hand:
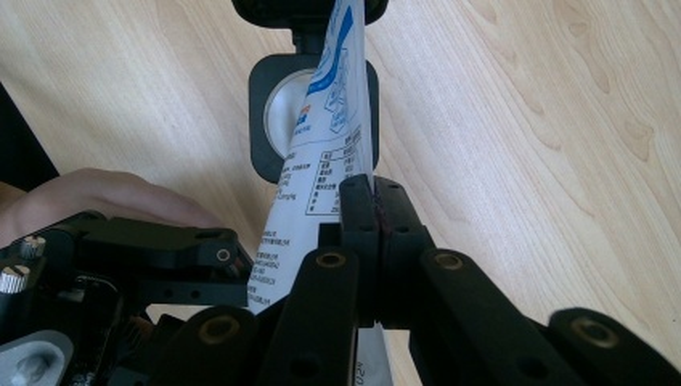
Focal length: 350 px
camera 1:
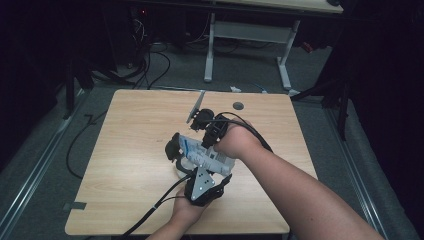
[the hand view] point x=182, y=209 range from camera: 6.9 inches.
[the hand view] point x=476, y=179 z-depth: 11.3 inches.
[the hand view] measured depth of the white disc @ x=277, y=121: 7.8 inches.
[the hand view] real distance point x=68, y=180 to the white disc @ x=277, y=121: 4.1 inches.
